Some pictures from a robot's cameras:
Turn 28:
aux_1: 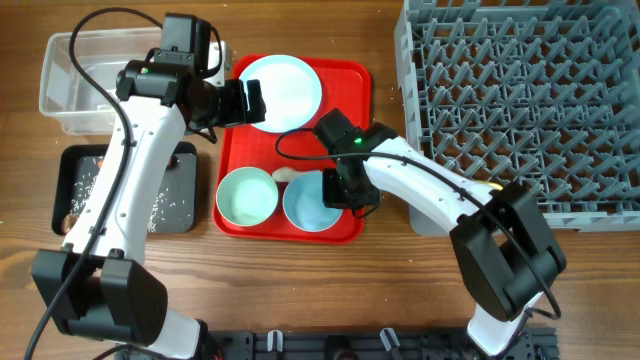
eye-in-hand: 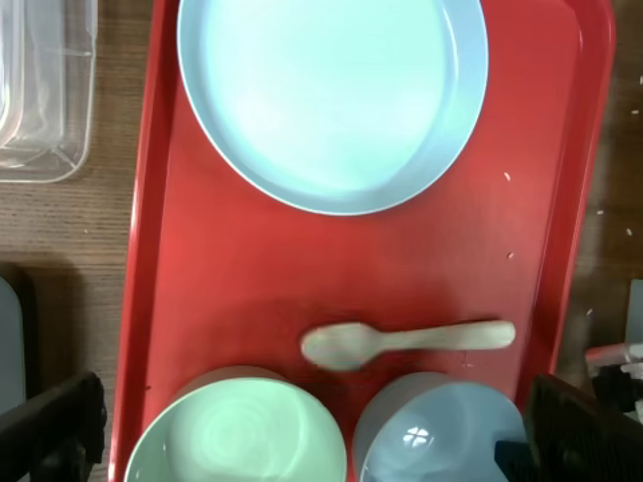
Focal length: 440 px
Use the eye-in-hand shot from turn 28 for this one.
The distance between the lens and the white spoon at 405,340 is 295 millimetres.
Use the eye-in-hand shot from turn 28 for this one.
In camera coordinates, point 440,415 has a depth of 302 millimetres.
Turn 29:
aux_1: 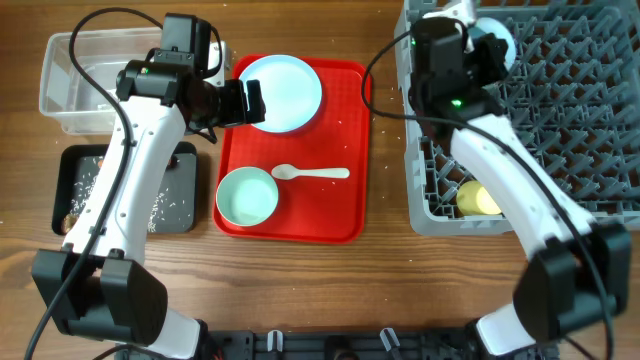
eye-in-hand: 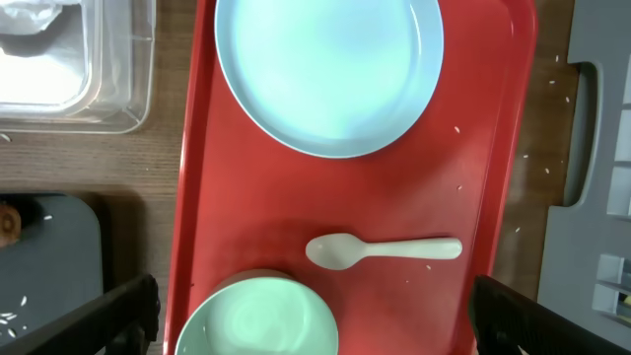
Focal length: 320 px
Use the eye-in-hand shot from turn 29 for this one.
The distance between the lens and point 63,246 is 233 millimetres.
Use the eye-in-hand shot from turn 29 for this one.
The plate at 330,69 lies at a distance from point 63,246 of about 245 millimetres.
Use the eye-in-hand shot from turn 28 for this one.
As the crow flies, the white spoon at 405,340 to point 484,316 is 66 millimetres.
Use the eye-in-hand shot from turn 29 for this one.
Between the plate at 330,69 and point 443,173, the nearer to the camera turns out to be the plate at 330,69.
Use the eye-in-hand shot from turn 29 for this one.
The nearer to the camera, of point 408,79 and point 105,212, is point 105,212.
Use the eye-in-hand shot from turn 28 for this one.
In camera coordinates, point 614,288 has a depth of 347 millimetres.
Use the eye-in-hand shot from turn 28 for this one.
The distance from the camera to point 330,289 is 282 millimetres.
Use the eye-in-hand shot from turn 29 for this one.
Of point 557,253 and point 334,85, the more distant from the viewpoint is point 557,253.
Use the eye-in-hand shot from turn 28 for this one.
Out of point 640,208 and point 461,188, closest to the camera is point 461,188.
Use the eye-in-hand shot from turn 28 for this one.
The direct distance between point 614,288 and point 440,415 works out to 179 millimetres.
